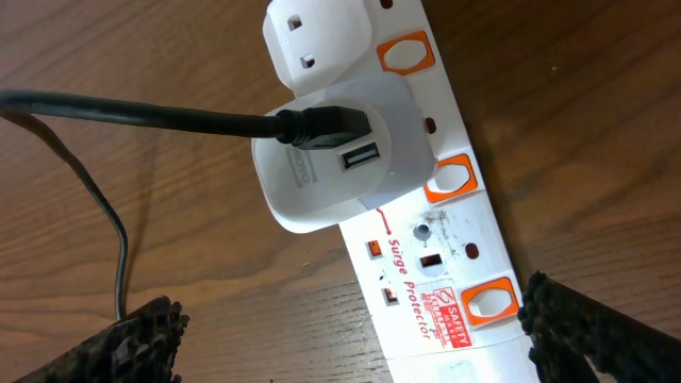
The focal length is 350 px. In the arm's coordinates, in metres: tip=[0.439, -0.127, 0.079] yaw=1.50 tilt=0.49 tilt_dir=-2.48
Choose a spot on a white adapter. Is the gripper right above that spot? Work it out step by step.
White adapter: at (325, 185)
Spot straight below the gripper: (385, 259)
Gap right in the image ≈ -0.014 m
Gap up in the image ≈ 0.034 m
Image right, in the arm's axes = (cos(yaw), sin(yaw)) = (cos(1.50), sin(1.50)) = (0.071, 0.997)
Image up, in the arm's axes = (-sin(yaw), cos(yaw)) = (-0.997, 0.071)
Move = gap right × image right + gap up × image up = -0.014 × (0.071, 0.997) + 0.034 × (-0.997, 0.071) = (-0.035, -0.012) m
New position = tip + move = (0.439, -0.127) + (-0.035, -0.012) = (0.404, -0.139) m
Length of the move = √((-0.035)² + (-0.012)²) = 0.037 m
Lined up (within 0.02 m)? 0.037 ≥ 0.02, so no
